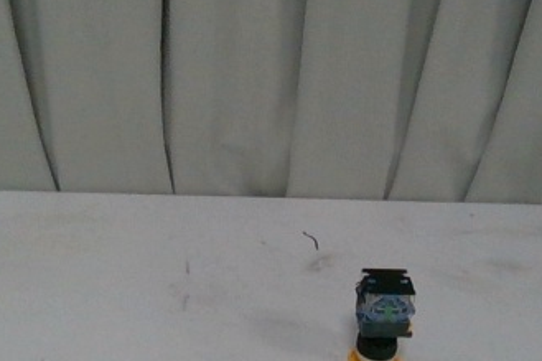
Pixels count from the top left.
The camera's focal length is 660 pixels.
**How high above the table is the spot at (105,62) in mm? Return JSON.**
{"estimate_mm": 151}

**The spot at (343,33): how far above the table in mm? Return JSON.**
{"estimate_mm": 185}

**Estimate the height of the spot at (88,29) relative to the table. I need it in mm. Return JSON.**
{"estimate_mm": 181}

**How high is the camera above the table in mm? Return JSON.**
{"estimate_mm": 330}

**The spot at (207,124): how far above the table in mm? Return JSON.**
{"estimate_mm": 87}

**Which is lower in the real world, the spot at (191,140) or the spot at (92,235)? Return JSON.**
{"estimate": "spot at (92,235)"}

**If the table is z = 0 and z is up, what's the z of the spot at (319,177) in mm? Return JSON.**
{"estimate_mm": 30}

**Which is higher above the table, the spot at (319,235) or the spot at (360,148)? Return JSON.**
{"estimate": "spot at (360,148)"}

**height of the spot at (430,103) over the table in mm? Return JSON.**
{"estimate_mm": 120}

